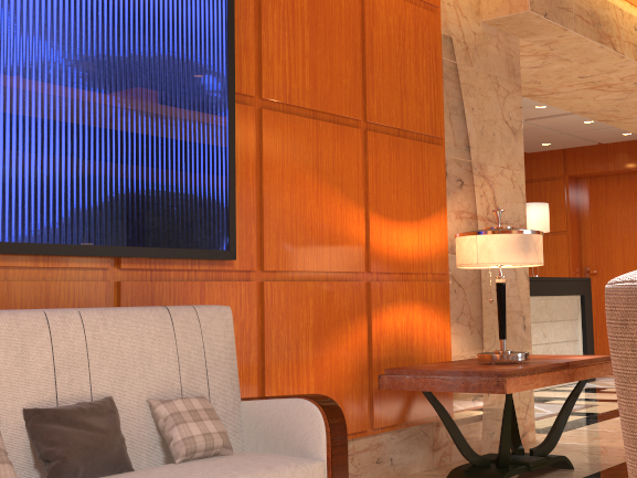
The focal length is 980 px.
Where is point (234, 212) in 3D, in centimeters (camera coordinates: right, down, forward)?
(-36, -12, 430)

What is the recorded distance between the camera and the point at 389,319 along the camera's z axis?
5.22 meters

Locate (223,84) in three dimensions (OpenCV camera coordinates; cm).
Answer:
(-41, -68, 430)

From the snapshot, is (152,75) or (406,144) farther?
(406,144)

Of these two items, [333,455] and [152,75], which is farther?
[152,75]

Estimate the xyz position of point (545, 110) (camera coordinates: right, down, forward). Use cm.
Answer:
(244, -137, 1030)

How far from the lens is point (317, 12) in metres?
4.90

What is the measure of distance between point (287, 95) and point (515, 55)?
2.47 metres

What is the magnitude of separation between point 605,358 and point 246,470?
2621 mm

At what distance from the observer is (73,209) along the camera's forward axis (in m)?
3.68

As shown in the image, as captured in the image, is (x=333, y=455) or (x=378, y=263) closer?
(x=333, y=455)

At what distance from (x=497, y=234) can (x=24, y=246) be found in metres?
2.29

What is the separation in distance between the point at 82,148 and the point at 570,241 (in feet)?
36.3

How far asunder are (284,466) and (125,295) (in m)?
0.95

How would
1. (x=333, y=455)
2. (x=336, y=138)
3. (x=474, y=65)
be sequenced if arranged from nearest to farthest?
(x=333, y=455) → (x=336, y=138) → (x=474, y=65)

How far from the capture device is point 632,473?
2.94 ft

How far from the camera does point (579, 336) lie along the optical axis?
10616 millimetres

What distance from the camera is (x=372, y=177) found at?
5177 millimetres

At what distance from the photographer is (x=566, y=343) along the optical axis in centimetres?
1039

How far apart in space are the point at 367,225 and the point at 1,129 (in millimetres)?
2165

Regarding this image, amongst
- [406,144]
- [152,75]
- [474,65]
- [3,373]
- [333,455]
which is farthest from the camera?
[474,65]

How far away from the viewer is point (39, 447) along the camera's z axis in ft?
10.3

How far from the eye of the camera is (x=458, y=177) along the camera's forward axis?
233 inches
